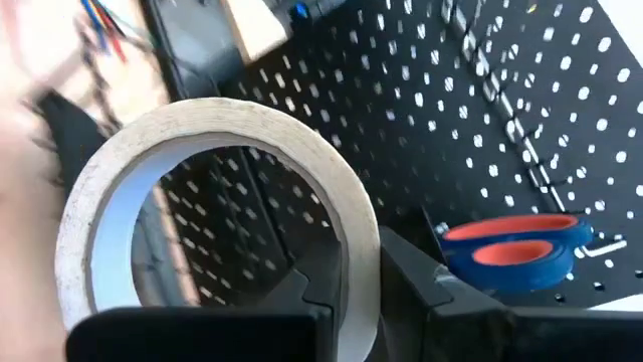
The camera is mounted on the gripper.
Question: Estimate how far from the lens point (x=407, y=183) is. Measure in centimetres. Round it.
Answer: 27 cm

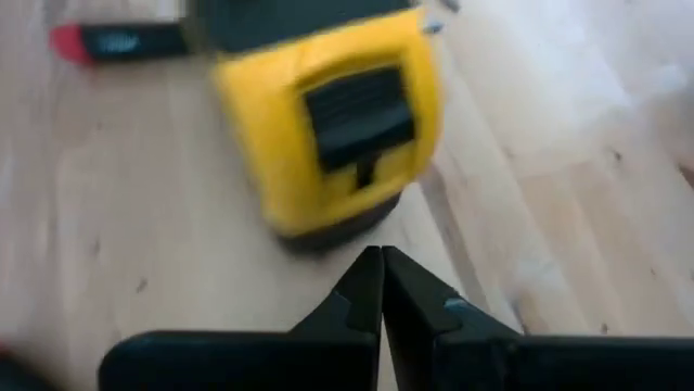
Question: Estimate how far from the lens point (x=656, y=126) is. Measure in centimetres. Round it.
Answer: 18 cm

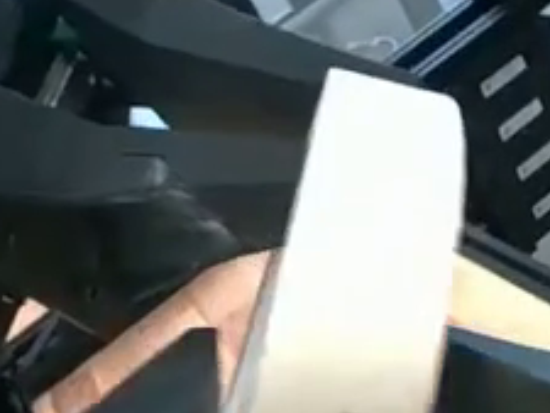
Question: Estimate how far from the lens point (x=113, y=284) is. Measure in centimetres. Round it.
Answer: 17 cm

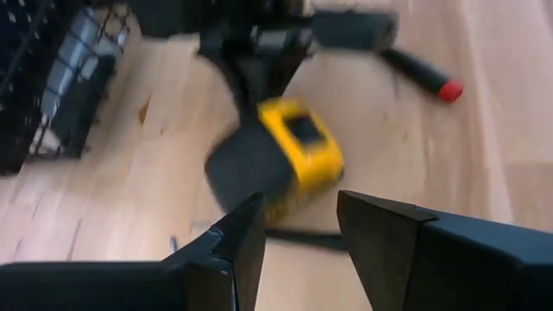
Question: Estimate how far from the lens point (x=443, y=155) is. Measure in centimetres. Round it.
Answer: 19 cm

